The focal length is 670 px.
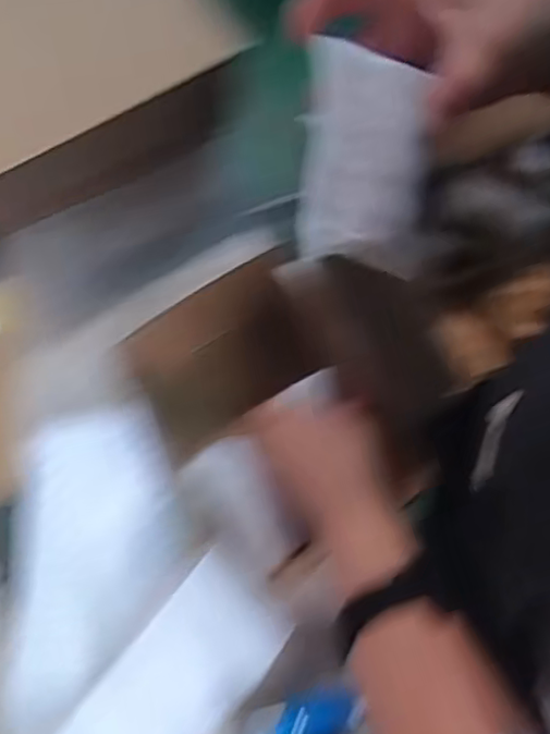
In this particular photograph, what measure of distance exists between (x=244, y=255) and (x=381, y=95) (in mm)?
278

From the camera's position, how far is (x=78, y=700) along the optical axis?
19.05 inches

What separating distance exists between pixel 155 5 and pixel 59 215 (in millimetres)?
214

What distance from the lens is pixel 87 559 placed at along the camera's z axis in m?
0.522

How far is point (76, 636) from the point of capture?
504mm

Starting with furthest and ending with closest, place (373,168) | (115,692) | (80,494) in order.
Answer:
(80,494), (115,692), (373,168)

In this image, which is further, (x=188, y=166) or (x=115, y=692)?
(x=188, y=166)

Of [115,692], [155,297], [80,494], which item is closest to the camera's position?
[115,692]

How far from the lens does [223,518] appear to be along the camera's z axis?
1.621ft

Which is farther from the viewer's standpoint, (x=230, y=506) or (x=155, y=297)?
(x=155, y=297)

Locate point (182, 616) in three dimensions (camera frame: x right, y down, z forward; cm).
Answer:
(-6.7, 18.0, 48.2)

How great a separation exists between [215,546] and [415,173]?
0.978ft

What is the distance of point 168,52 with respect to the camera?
65.9cm

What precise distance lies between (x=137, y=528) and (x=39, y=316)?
0.201 metres

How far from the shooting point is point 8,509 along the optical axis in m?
0.527

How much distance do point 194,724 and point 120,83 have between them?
570 millimetres

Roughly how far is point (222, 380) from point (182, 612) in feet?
0.633

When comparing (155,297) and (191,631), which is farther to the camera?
(155,297)

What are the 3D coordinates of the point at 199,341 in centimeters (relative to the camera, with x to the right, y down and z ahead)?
(-6.4, -2.2, 57.5)

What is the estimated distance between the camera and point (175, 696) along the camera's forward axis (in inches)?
18.77

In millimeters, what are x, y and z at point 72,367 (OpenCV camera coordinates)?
(-168, 1, 558)

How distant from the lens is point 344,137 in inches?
12.99

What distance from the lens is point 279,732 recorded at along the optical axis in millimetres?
441
